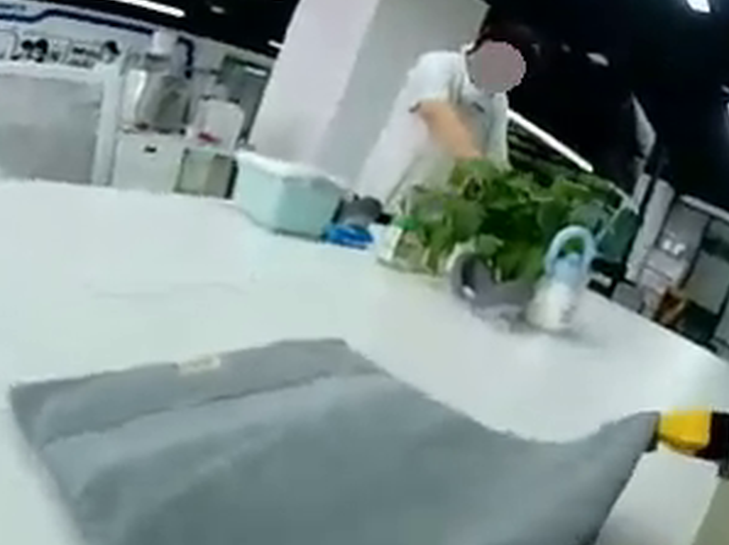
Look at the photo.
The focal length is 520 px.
Operator: So how far away from us is the grey towel at (297, 480) in this picture? [meters] Reply in plain English.
Robot: The distance from the camera to the grey towel at (297, 480) comes out to 0.29 meters.
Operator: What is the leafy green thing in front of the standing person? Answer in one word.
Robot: Plant
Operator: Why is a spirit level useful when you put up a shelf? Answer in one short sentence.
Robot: It shows whether the shelf is truly horizontal.
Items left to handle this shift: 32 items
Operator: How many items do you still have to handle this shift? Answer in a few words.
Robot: 32 items
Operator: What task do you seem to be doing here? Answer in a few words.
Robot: Folding or flattening a cloth
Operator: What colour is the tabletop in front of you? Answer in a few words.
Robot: It is white
